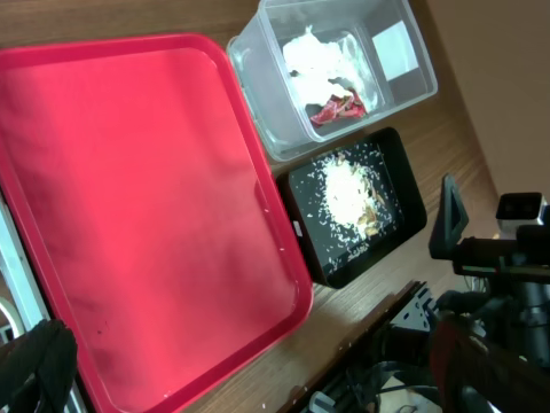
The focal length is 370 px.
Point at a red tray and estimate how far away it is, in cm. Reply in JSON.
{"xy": [114, 124], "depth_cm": 41.4}
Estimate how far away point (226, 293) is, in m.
0.46
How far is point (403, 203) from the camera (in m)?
0.65
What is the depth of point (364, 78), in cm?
63.6
